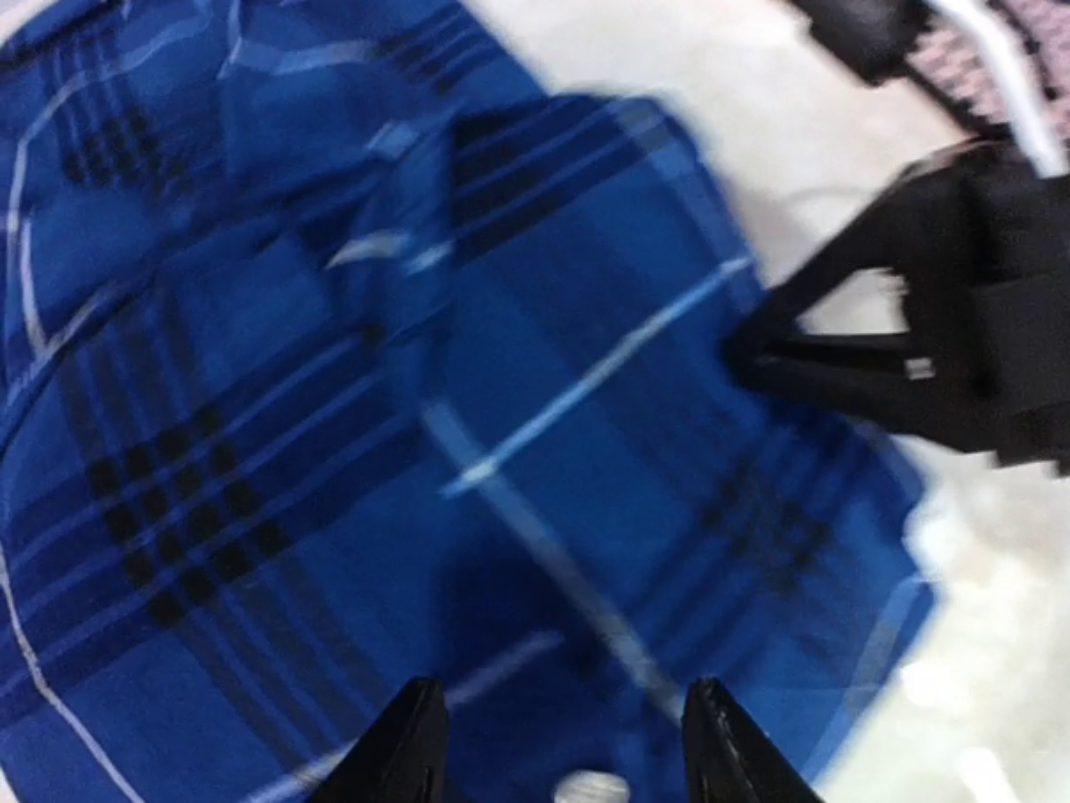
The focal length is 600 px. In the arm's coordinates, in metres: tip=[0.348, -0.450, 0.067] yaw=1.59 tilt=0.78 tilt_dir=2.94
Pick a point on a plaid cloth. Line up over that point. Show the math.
Plaid cloth: pixel (372, 405)
Where the gripper would land: (528, 677)
Offset right in the picture ≈ -0.039 m
Offset up in the picture ≈ 0.062 m
Picture right, in the arm's axes = (cos(yaw), sin(yaw)) = (cos(1.59), sin(1.59)) = (-0.019, 1.000)
Picture up, in the arm's axes = (-sin(yaw), cos(yaw)) = (-1.000, -0.019)
Move = offset right · picture right + offset up · picture up = -0.039 · (-0.019, 1.000) + 0.062 · (-1.000, -0.019) = (-0.061, -0.040) m
Goal = tip + move = (0.348, -0.450) + (-0.061, -0.040) = (0.287, -0.490) m
Length of the move = √((-0.061)² + (-0.040)²) = 0.073 m
Lined up already (within 0.02 m)? 0.073 ≥ 0.02, so no
